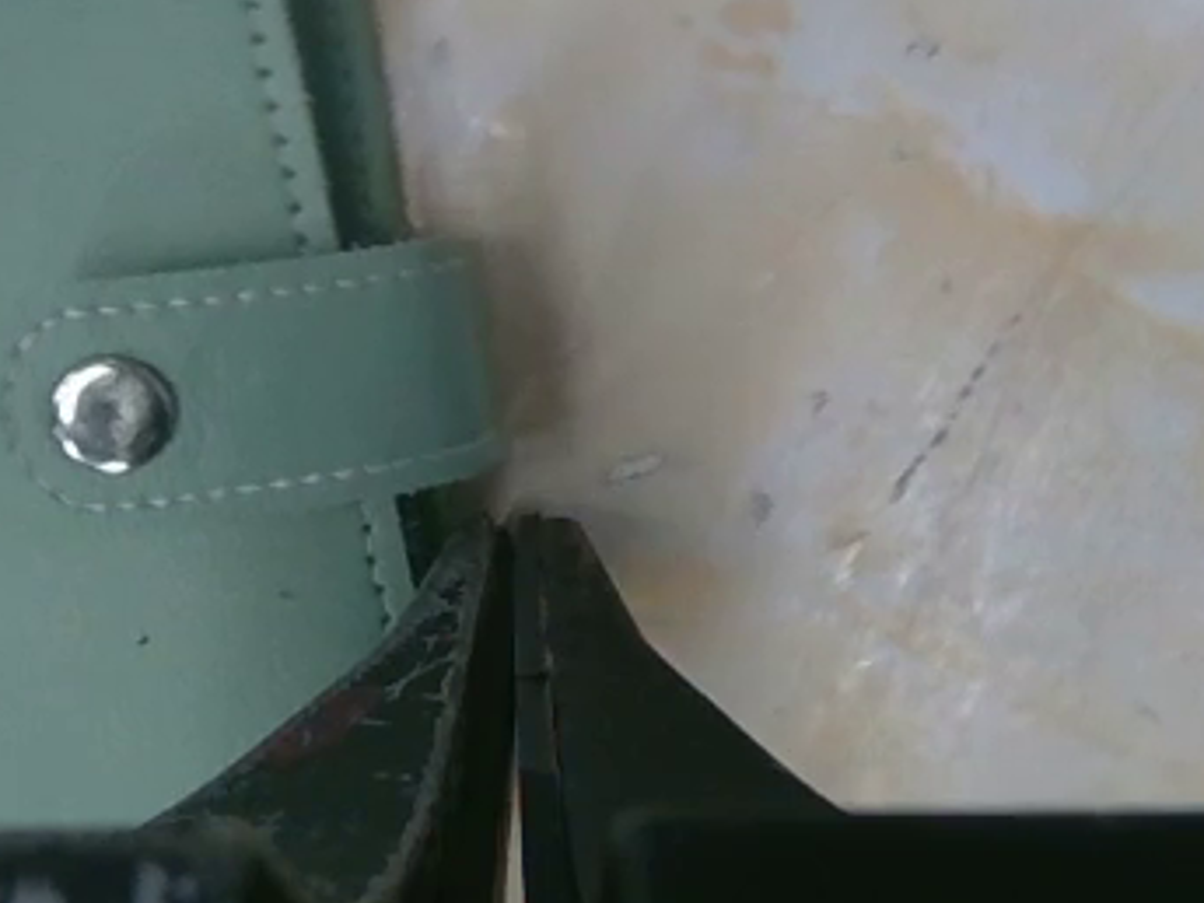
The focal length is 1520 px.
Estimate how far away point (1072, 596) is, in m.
0.152
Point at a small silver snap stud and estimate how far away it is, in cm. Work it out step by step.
Location: (113, 397)
Endpoints: (57, 416), (173, 416)
Size in the image = 173 - 57 = 116 px
Real size ≈ 1.0 cm
Depth = focal length · real size / size in the image = 1520 · 1.0 / 116 = 13.1 cm
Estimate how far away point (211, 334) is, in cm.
13.0
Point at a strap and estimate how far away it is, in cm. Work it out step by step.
Location: (309, 404)
Endpoints: (11, 418), (479, 360)
Size in the image = √((479 - 11)² + (418 - 360)²) = 472 px
Real size ≈ 4.1 cm
Depth = focal length · real size / size in the image = 1520 · 4.1 / 472 = 13.2 cm
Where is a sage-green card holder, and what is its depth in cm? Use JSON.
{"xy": [22, 334], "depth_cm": 13.3}
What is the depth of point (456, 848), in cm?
7.8
